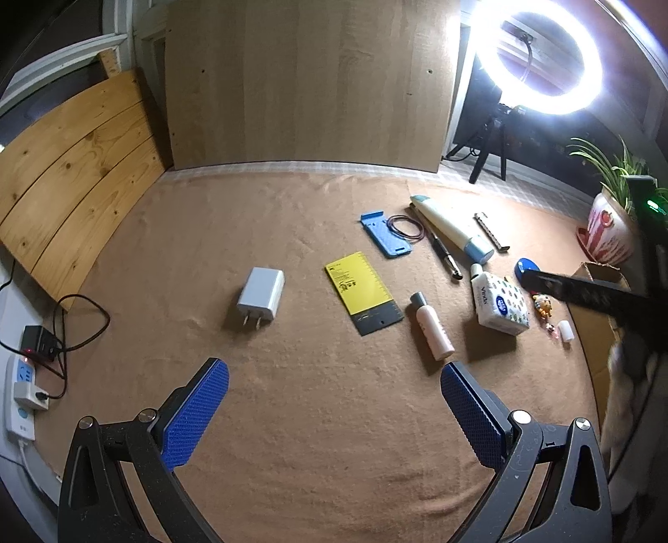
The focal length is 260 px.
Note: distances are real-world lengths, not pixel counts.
distance between the spot at pixel (x=441, y=232) and the spot at pixel (x=203, y=87): 19.3 inches
the spot at pixel (x=441, y=232) camera range: 13.2 inches
further back: the spot at pixel (x=203, y=87) or the spot at pixel (x=160, y=368): the spot at pixel (x=203, y=87)
